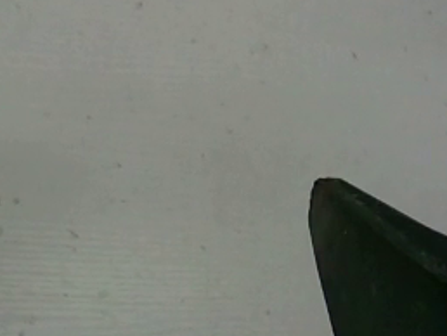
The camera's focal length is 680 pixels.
I'm checking: pixel (160, 142) further than 530 mm from the camera? True or false?
false
Depth of pixel (419, 144) from the viewer in mm?
413 mm
What's the camera depth reading for pixel (217, 303) in mm?
332 mm
how far pixel (9, 189) from pixel (419, 144)
Use mm.
241 mm
Which object lies further away from the lens, pixel (9, 189) or pixel (271, 42)?
pixel (271, 42)
Guess how far pixel (272, 151) is from the lens. Use mm.
369 mm
